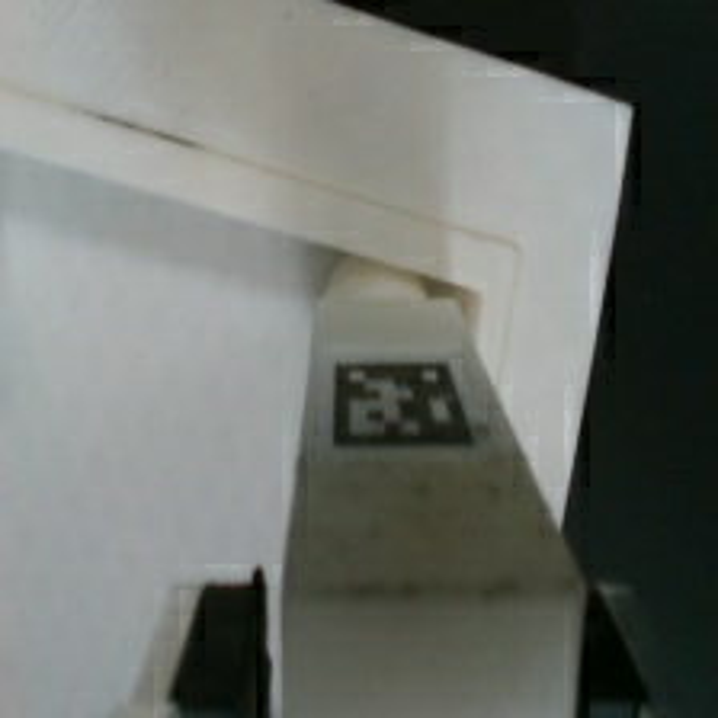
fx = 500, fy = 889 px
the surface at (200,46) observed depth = 0.101 m.
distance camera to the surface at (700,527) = 0.161 m.
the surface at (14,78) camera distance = 0.101 m.
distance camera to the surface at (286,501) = 0.150 m.
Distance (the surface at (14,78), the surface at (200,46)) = 0.037 m.
